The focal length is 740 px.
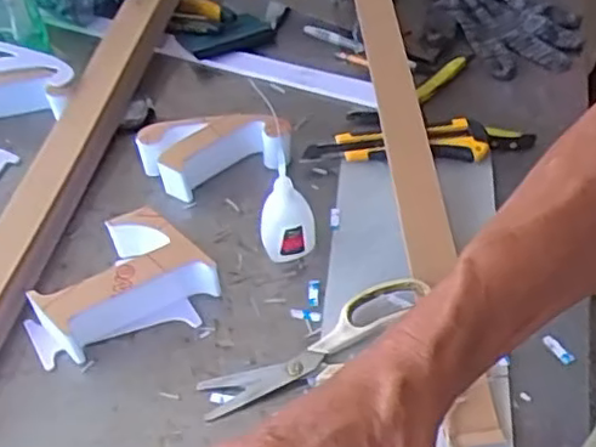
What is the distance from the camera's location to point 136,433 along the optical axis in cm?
52.5

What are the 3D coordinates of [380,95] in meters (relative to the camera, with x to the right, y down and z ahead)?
(0.081, -0.126, 0.725)

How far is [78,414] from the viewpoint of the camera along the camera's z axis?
534 millimetres

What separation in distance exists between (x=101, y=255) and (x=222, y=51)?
28.1 centimetres

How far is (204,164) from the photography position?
67.2 cm

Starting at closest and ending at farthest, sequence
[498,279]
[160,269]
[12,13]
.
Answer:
[498,279]
[160,269]
[12,13]

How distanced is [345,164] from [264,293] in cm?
15.2

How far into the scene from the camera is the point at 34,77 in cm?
73.4

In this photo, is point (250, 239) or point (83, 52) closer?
point (250, 239)

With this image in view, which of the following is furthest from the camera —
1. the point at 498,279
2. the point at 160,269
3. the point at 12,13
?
the point at 12,13

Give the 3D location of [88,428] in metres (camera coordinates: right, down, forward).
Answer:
(-0.151, 0.147, 0.526)

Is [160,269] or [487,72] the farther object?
[487,72]

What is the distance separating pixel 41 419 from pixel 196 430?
0.114m

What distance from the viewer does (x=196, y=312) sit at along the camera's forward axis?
0.588 m

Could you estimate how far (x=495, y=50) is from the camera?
0.792 meters

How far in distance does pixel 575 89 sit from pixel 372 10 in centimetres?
23.1

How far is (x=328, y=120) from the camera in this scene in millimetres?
734

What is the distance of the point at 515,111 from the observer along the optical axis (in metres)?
0.738

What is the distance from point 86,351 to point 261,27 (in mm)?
428

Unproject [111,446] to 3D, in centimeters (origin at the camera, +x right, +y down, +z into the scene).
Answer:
(-13.2, 15.7, 51.8)

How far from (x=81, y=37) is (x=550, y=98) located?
1.742ft

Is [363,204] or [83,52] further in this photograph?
[83,52]

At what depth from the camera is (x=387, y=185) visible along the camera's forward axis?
0.665 metres
